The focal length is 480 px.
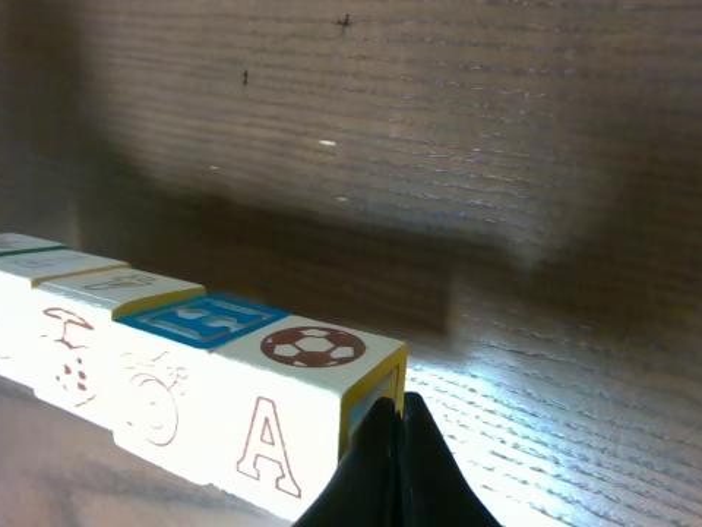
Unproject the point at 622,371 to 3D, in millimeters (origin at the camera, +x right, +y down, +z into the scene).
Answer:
(68, 27, 113)

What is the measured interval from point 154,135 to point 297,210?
0.066 m

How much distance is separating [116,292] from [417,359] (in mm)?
82

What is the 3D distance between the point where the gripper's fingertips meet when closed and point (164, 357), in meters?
0.049

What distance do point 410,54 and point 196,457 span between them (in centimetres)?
11.5

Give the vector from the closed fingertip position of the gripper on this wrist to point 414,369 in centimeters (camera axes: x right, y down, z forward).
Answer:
(1.2, -0.4, 4.3)

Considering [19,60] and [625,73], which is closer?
[625,73]

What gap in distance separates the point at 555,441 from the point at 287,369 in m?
0.077

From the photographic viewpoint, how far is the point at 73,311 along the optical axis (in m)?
0.116

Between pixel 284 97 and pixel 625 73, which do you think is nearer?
pixel 625 73

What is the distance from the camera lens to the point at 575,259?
0.116m

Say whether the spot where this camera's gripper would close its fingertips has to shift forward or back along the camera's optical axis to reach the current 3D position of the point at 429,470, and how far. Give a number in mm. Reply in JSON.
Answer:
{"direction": "back", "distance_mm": 31}

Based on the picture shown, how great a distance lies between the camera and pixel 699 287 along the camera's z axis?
0.105 meters

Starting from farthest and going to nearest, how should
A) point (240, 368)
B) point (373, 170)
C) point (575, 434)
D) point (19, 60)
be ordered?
point (19, 60) → point (373, 170) → point (575, 434) → point (240, 368)

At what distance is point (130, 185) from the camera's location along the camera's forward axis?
18.2 cm

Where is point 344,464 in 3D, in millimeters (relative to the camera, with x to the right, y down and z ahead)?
(-1, 28, 67)

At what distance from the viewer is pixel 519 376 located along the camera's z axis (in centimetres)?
12.4

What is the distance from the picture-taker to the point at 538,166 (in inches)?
4.67

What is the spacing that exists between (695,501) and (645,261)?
0.194 feet

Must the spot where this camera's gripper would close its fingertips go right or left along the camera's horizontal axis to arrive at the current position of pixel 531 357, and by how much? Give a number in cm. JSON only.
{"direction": "right", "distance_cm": 4.1}

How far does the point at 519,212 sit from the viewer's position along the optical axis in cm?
12.2

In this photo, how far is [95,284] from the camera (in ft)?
0.422

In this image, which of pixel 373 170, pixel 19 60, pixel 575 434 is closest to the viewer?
pixel 575 434

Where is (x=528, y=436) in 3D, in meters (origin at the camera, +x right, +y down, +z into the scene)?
(0.048, 0.047, 0.124)

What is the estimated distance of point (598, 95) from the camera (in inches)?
4.40

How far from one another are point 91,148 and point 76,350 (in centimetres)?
10.5

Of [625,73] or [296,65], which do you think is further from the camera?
[296,65]
